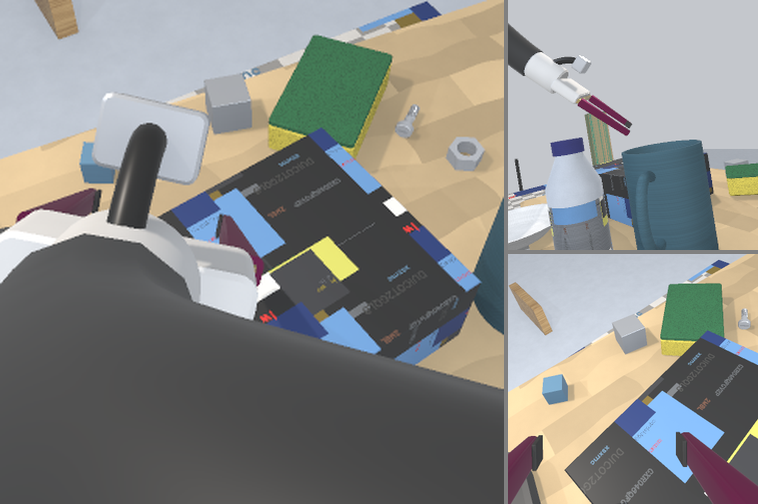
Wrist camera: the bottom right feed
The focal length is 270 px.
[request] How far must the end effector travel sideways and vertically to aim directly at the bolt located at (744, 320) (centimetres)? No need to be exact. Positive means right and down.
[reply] (18, -8)
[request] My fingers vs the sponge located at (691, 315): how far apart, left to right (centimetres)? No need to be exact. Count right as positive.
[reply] 11
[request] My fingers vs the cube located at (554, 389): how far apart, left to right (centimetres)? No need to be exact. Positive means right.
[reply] -6
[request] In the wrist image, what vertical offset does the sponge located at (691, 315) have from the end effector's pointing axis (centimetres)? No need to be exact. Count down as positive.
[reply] -9
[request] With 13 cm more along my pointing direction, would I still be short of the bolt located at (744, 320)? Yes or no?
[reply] yes
